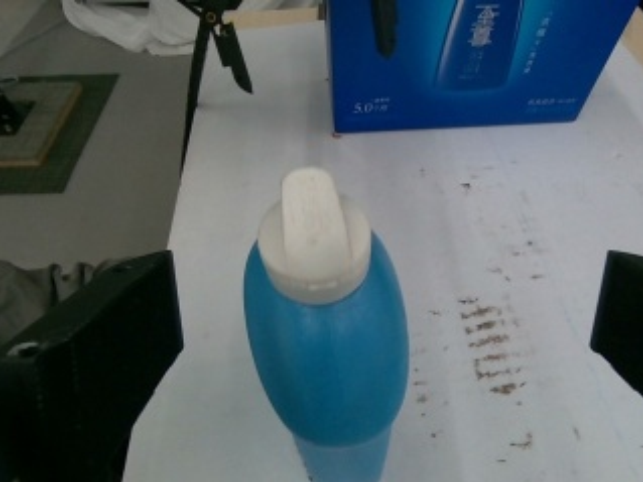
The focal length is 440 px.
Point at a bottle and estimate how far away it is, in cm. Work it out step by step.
Position in the image: (327, 341)
Endpoints: (246, 325), (406, 325)
Size in the image = 406 − 246 = 160 px
Actual size ≈ 5.0 cm
Distance = focal length × actual size ÷ size in the image = 440 × 5.0 ÷ 160 = 13.8 cm
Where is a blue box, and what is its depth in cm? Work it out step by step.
Position in the image: (472, 61)
Endpoints: (329, 66), (603, 66)
Size in the image = 603 − 329 = 274 px
Actual size ≈ 24.3 cm
Distance = focal length × actual size ÷ size in the image = 440 × 24.3 ÷ 274 = 39.0 cm
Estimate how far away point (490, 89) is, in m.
0.40
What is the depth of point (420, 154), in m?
0.41
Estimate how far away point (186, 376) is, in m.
0.29
